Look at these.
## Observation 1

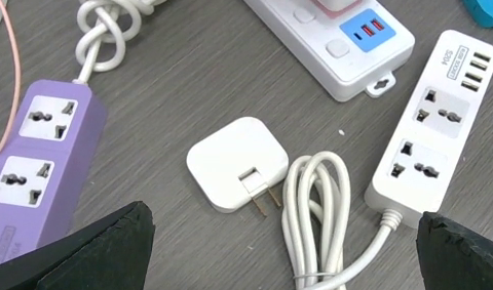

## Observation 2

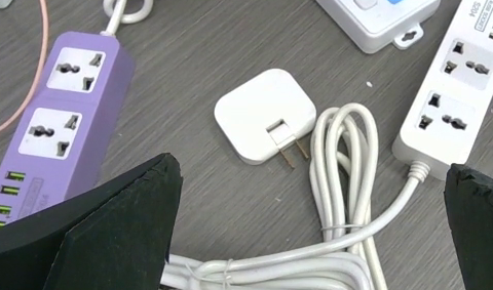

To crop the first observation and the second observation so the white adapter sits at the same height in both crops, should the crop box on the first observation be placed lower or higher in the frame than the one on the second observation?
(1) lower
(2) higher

(1)

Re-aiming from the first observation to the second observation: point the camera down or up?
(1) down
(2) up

(1)

